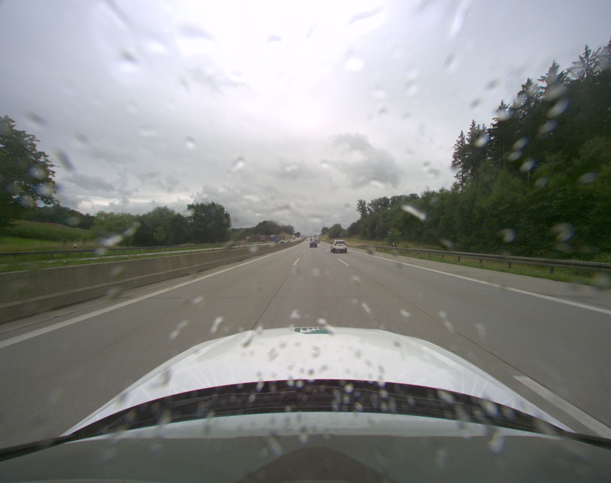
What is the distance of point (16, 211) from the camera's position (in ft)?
79.1

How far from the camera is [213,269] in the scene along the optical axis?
13.0 m

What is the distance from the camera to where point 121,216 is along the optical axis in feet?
180

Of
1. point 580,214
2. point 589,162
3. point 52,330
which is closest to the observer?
point 52,330

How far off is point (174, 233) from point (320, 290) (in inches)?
2645

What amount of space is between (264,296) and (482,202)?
4456 cm

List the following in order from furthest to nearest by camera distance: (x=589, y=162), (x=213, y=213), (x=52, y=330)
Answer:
(x=213, y=213)
(x=589, y=162)
(x=52, y=330)

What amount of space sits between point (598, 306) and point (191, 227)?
76.4 m

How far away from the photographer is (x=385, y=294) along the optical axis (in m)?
6.49

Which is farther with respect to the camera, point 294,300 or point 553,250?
point 553,250

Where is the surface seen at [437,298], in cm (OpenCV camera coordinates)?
(335, 150, 599)

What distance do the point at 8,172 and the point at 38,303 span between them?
95.5ft

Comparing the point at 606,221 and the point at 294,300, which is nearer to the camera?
the point at 294,300

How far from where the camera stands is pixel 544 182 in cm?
3130

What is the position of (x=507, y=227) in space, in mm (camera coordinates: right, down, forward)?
(29834, -1897, 34510)

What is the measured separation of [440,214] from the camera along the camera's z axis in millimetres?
49084

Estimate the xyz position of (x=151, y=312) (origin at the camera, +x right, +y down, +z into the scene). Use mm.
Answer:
(-3399, 1536, 4916)

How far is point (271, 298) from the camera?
242 inches

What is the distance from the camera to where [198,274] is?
35.1ft

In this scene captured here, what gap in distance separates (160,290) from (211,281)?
1.91 metres

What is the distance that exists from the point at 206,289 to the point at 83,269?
10.4 ft

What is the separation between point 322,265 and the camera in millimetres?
14225
